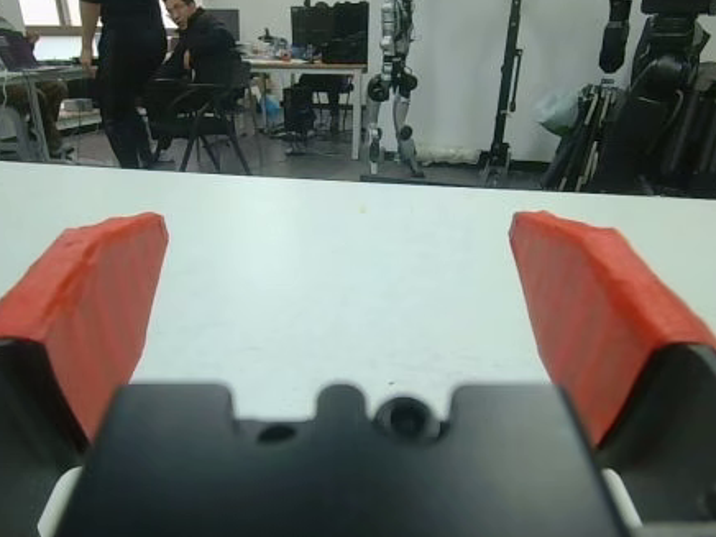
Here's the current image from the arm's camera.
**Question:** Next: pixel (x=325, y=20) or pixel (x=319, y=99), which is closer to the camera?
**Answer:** Pixel (x=325, y=20)

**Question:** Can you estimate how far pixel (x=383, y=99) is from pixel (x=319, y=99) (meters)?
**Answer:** 1.18 metres

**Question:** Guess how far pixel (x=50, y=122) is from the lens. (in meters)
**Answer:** 2.98 metres

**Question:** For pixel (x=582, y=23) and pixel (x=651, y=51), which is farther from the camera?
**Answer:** Pixel (x=582, y=23)

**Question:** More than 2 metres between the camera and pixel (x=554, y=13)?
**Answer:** Yes

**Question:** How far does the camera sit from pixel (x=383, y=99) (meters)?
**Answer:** 2.61 metres

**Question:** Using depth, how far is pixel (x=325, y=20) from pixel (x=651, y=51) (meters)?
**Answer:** 2.05 metres

